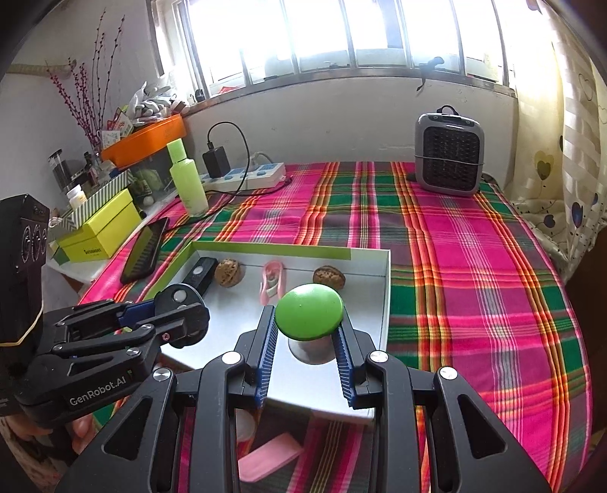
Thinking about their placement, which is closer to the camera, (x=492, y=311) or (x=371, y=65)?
(x=492, y=311)

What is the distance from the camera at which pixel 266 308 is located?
0.378ft

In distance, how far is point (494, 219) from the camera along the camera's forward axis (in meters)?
0.259

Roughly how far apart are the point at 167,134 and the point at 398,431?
0.700 meters

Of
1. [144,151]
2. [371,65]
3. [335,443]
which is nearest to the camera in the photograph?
[335,443]

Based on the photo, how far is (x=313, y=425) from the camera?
0.134m

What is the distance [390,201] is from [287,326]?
29.7cm

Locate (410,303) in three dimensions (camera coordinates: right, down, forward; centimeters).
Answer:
(10.0, 4.5, 19.6)

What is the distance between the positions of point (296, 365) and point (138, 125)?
0.624m

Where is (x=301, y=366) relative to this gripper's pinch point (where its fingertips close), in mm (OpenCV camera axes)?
(-1, 53, 42)

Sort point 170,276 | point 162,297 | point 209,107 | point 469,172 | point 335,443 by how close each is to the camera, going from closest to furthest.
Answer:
point 335,443 < point 162,297 < point 170,276 < point 469,172 < point 209,107

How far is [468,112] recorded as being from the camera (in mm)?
378

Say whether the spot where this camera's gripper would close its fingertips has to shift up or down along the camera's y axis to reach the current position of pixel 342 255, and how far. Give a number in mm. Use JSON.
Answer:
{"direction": "up", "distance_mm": 36}

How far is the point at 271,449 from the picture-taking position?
0.108 metres

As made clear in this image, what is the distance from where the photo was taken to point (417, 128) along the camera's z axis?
0.957 feet

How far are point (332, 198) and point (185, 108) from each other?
1.780ft

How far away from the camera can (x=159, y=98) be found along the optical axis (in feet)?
1.411

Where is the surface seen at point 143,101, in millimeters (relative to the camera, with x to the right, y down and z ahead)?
(-436, -423, 426)

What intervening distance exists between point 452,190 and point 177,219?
20.04 inches

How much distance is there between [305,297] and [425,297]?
0.144 metres

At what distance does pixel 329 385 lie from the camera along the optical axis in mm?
155

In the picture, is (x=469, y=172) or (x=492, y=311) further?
(x=469, y=172)

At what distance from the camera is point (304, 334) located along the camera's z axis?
0.098 metres

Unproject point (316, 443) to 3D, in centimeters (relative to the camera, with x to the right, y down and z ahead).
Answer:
(1.1, 13.1, 12.2)

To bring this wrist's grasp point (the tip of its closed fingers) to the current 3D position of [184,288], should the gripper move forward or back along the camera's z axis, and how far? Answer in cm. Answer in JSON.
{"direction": "forward", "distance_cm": 2.7}

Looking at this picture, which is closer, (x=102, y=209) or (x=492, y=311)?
(x=492, y=311)

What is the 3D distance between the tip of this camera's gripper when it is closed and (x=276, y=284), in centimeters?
10.0
